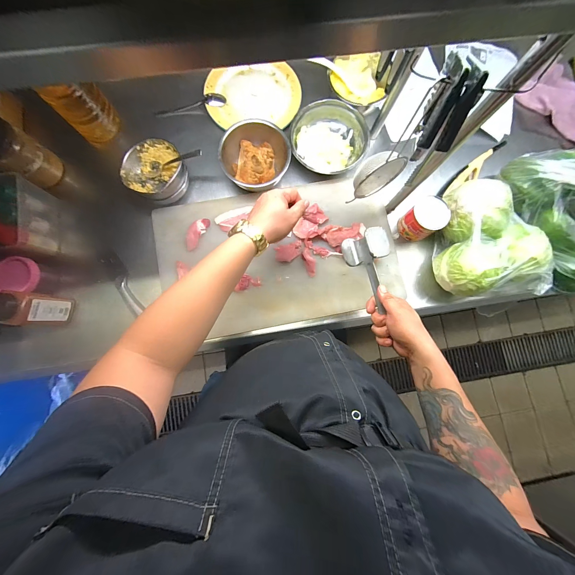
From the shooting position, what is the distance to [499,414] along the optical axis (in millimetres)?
1516

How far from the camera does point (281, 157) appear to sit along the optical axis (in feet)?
2.292

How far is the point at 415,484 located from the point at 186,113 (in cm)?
89.7

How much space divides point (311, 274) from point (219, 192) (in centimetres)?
33.6

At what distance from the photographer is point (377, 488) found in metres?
0.171

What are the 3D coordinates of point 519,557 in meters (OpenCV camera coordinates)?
(0.150, 0.175, 0.163)

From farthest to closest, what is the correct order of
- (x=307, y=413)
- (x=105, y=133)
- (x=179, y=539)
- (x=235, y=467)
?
(x=105, y=133)
(x=307, y=413)
(x=235, y=467)
(x=179, y=539)

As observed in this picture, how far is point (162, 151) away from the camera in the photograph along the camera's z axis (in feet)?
2.083

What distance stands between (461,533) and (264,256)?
1.830ft

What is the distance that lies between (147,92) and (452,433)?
1.012 m

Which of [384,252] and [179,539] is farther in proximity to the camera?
[384,252]

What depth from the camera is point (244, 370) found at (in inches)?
13.76

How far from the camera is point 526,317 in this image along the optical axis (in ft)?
5.220

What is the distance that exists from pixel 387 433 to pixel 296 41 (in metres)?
0.770

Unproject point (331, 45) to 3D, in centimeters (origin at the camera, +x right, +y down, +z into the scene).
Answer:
(9.9, -54.6, 56.9)

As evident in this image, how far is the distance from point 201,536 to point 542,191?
2.853 feet

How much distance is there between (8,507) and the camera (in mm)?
164

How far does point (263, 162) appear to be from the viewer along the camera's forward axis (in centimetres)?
64.8

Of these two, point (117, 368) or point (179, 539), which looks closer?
point (179, 539)

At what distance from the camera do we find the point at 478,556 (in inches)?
6.27

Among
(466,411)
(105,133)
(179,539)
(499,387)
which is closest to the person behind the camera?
(179,539)

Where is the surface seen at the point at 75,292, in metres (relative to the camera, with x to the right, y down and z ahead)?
(-0.541, 0.012, 0.643)

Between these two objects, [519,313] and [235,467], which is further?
[519,313]
